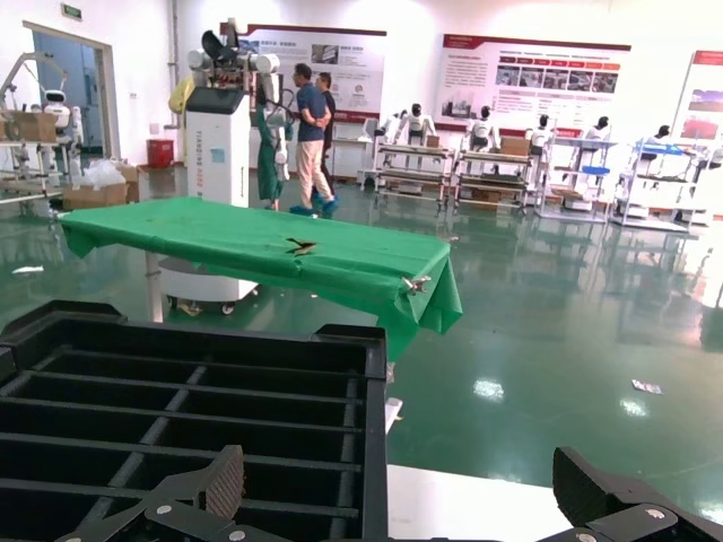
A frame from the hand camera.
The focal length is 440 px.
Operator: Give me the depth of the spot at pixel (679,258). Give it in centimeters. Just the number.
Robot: 448
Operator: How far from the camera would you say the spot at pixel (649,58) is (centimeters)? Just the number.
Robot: 550
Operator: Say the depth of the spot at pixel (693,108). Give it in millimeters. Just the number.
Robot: 5497
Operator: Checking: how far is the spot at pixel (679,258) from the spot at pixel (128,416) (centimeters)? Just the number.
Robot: 536
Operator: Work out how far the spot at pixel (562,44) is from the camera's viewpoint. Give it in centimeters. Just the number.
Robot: 568
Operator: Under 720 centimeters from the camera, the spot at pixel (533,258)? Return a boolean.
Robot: True
